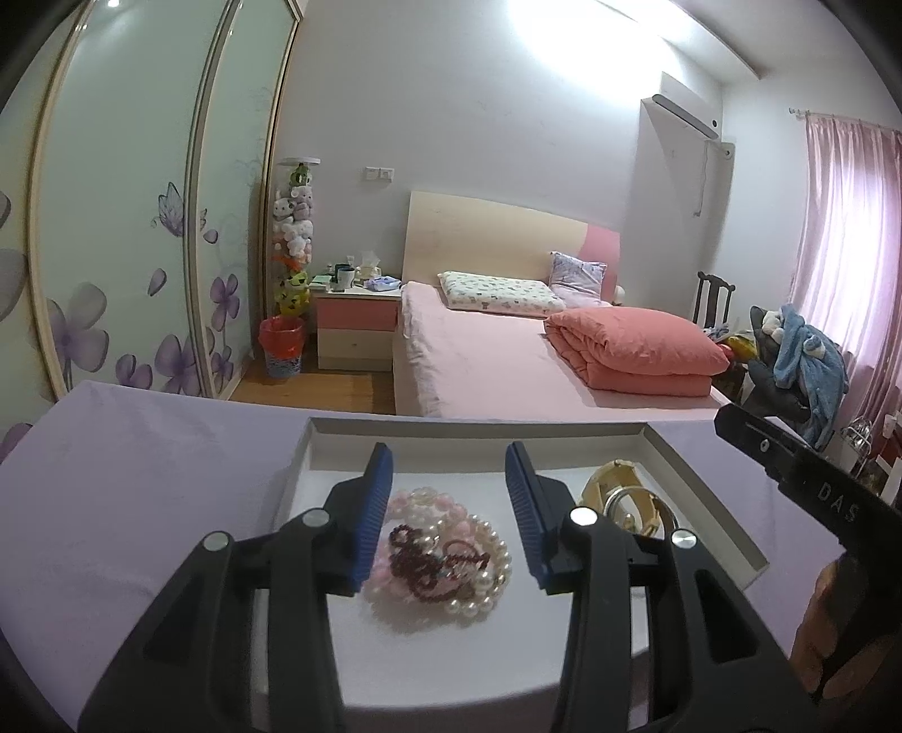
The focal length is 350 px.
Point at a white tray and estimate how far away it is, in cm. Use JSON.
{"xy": [415, 655], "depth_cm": 13.0}
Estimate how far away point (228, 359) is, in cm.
146.1
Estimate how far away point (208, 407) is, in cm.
28.1
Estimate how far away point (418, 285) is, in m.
1.99
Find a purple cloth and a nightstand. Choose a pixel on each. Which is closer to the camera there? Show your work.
Purple cloth: pixel (214, 454), depth ≈ 23.1 cm
Nightstand: pixel (355, 322), depth ≈ 176.3 cm
Compare the depths: 23.1 < 176.3
Answer: purple cloth
